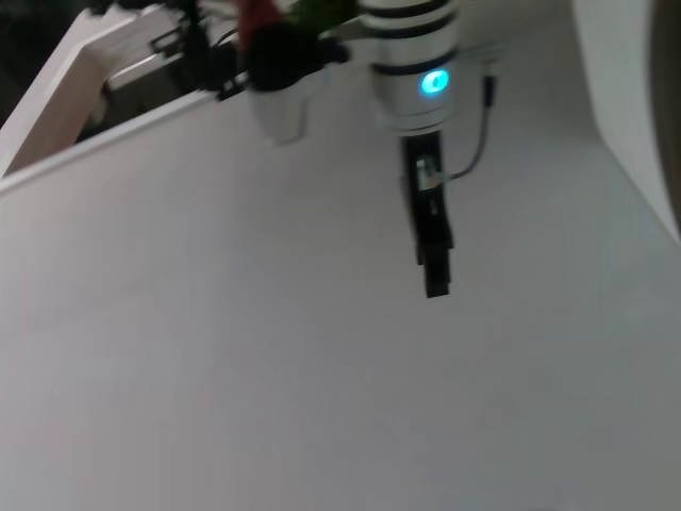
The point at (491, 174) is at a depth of six hundred twenty-seven millimetres.
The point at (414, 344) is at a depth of five hundred forty-three millimetres.
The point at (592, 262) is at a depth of five hundred twenty-four millimetres.
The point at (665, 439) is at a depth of four hundred twenty-two millimetres.
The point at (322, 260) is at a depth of six hundred forty-six millimetres.
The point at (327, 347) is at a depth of five hundred seventy-eight millimetres.
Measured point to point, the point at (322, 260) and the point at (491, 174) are one hundred eighty-four millimetres apart.
